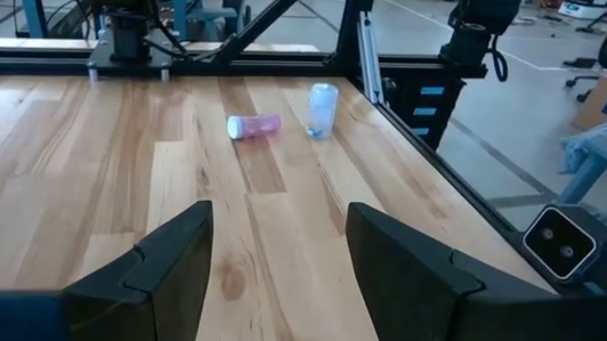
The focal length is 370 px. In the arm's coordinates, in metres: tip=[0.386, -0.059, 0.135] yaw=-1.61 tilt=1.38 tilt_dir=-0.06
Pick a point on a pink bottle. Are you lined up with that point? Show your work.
Pink bottle: pixel (247, 126)
Going straight down, the gripper lands: below the picture
Gap right in the picture: about -0.009 m
Gap up in the picture: about 0.309 m
Picture right, in the arm's axes = (cos(yaw), sin(yaw)) = (cos(-1.61), sin(-1.61)) = (-0.039, -0.999)
Picture up, in the arm's axes = (-sin(yaw), cos(yaw)) = (0.999, -0.039)
Move = gap right * picture right + gap up * picture up = -0.009 * (-0.039, -0.999) + 0.309 * (0.999, -0.039) = (0.309, -0.003) m
Target = tip + move = (0.386, -0.059) + (0.309, -0.003) = (0.695, -0.062) m
Distance to move = sqrt(0.309^2 + (-0.003)^2) = 0.309 m
Lined up (within 0.02 m)? 0.309 >= 0.02, so no
